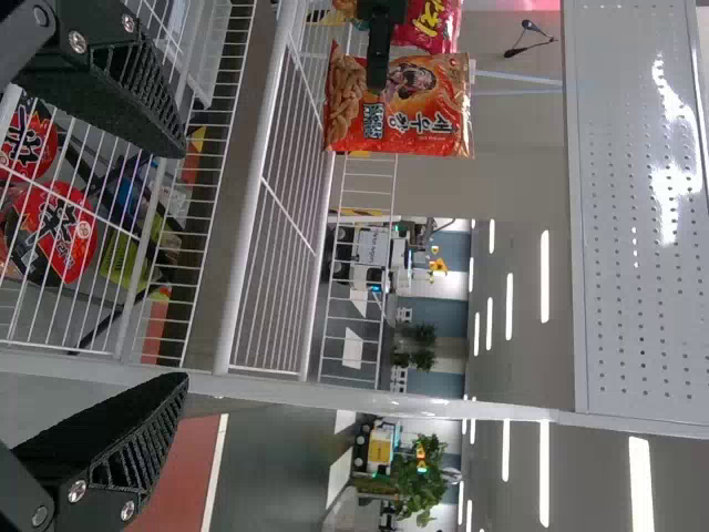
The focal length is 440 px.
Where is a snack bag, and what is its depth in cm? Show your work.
Position in the image: (419, 115)
Edge pixels: (326, 96), (469, 103)
Size in pixels = sqrt((469 - 326)^2 + (103 - 96)^2) = 143 px
True size ≈ 20.5 cm
Distance = focal length * true size / size in pixels = 440 * 20.5 / 143 = 63.1 cm
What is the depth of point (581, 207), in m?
0.592
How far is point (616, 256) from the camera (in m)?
0.570
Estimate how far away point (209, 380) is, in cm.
32.3
